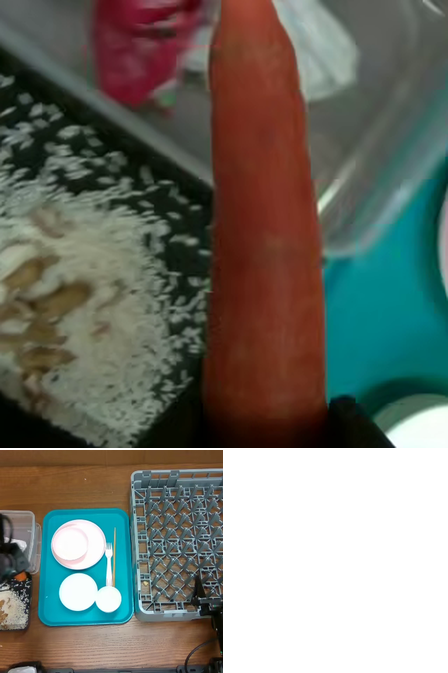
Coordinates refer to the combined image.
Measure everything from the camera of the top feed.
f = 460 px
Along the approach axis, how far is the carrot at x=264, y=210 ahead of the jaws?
About 1.1 centimeters along the axis.
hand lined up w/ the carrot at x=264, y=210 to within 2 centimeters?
No
